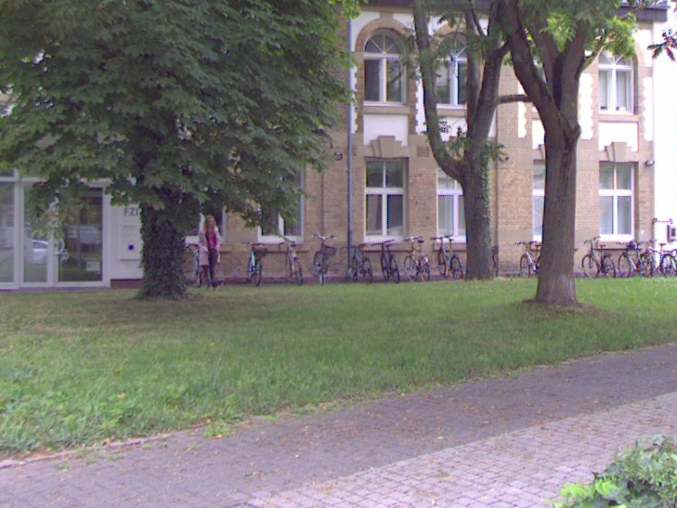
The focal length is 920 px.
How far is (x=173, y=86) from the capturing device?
1045 centimetres

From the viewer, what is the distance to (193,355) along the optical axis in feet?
30.3

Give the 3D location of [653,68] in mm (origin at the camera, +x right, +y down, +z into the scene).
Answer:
(9342, -5284, 26747)

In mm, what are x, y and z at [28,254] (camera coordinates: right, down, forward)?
(-7669, -5, 23281)

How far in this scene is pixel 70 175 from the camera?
1028 cm

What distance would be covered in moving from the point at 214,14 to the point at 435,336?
5.41 metres

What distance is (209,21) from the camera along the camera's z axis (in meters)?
12.2

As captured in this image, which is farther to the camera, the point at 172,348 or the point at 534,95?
the point at 534,95

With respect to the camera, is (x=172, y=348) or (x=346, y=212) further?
(x=346, y=212)

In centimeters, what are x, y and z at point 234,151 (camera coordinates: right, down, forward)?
(-144, -138, 1290)

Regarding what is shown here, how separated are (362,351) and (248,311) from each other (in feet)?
14.6

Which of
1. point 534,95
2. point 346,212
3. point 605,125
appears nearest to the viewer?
point 534,95

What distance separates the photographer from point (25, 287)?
846 inches

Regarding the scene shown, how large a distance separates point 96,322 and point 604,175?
733 inches

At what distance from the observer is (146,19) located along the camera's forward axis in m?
10.2

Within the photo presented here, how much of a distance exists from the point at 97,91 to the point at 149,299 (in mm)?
6816

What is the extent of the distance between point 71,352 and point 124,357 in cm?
72

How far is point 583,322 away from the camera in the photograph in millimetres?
11305

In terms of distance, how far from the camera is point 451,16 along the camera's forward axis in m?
9.90

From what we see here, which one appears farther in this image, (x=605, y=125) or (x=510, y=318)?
(x=605, y=125)

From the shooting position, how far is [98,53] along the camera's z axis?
35.1 feet

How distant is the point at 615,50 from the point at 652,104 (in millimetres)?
4944

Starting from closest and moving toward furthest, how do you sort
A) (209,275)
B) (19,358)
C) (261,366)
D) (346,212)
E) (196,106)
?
(261,366), (19,358), (196,106), (209,275), (346,212)
